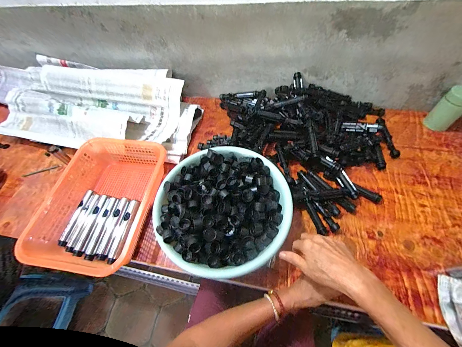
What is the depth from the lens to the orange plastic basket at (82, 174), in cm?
54.5
